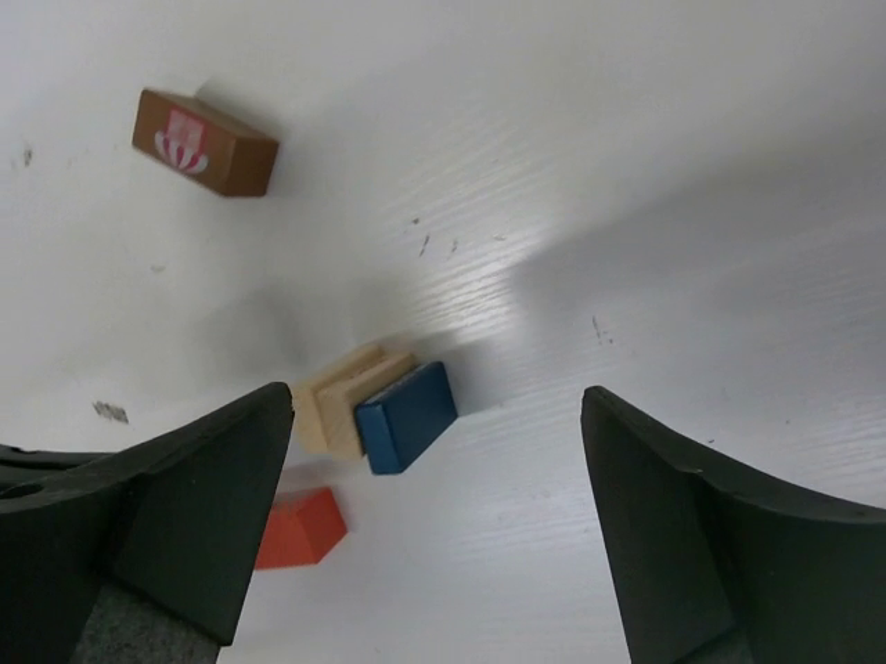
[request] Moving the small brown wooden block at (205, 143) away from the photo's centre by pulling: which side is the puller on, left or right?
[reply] Left.
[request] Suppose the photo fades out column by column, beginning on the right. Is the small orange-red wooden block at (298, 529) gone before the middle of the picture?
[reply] No.
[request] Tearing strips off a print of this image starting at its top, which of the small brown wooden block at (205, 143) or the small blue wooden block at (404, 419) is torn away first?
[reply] The small brown wooden block.
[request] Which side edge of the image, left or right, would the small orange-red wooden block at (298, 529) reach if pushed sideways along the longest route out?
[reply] Right.
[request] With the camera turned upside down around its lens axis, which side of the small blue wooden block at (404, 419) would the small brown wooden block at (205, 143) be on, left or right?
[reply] Right.
